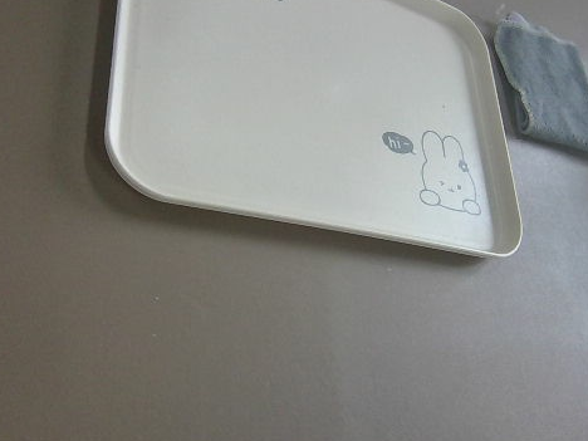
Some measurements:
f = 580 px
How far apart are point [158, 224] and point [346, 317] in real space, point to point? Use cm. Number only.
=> 12.1
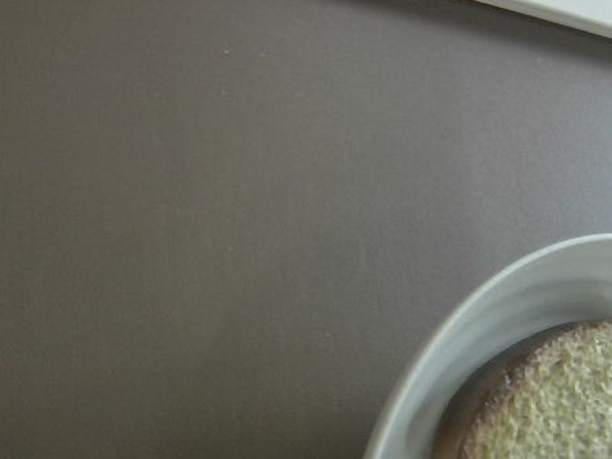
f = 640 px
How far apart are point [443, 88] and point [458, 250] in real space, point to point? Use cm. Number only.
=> 7.5
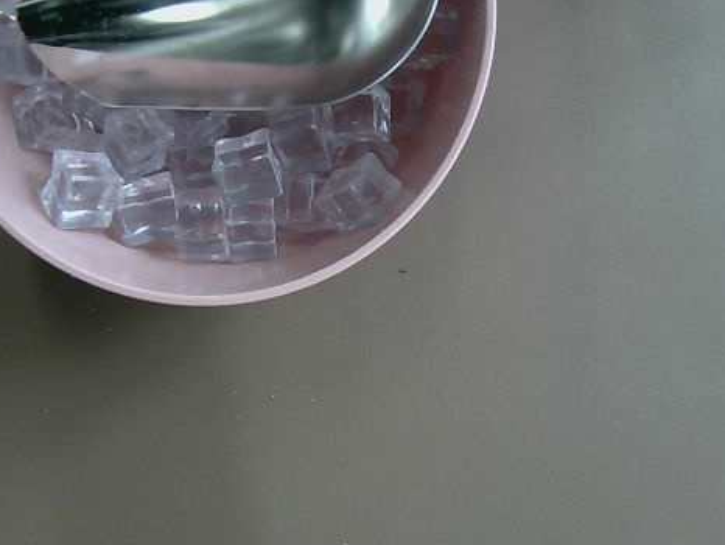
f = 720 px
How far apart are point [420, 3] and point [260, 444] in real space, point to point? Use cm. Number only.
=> 20.8
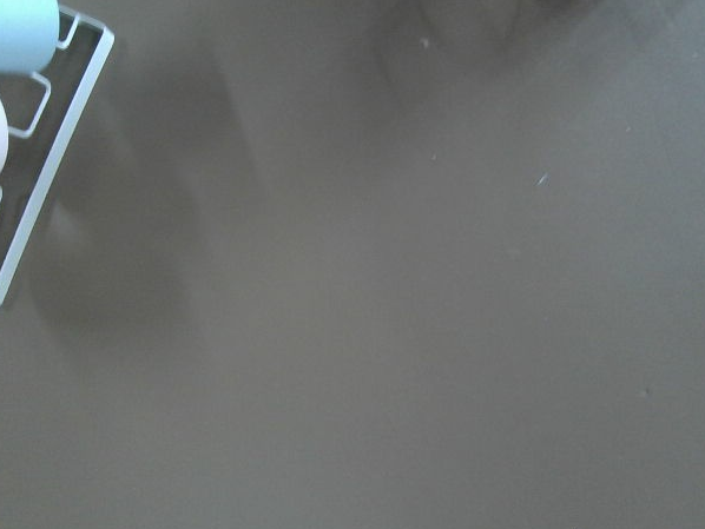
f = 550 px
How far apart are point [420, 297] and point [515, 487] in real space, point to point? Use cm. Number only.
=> 15.2
